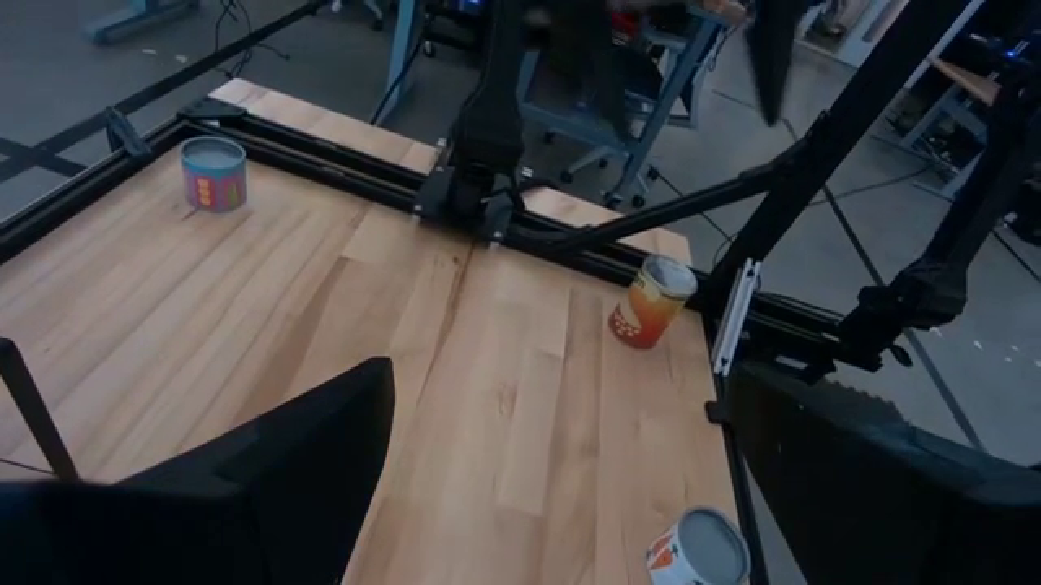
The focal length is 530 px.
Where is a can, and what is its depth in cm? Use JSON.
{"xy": [662, 286], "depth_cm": 59.2}
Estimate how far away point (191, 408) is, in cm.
42.7
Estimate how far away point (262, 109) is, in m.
0.758
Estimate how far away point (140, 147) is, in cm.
59.5
